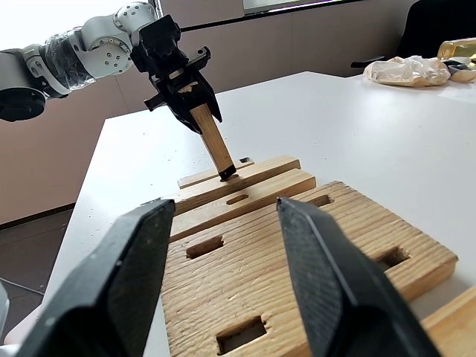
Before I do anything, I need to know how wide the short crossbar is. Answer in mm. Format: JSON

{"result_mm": 24}

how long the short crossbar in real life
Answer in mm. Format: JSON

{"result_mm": 99}

